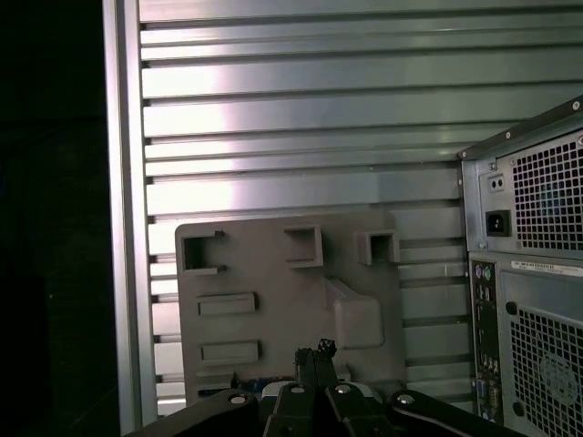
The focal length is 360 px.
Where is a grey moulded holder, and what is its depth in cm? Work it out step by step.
Position in the image: (274, 274)
Edge pixels: (179, 315), (400, 296)
Span in the image = √((400 − 179)² + (315 − 296)²) = 222 px
True span ≈ 21.9 cm
Depth = focal length × true span ÷ span in the image = 360 × 21.9 ÷ 222 = 35.5 cm
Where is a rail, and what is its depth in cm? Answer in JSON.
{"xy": [123, 182], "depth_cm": 36.1}
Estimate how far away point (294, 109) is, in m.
0.369
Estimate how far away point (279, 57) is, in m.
0.370
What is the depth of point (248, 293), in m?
0.347
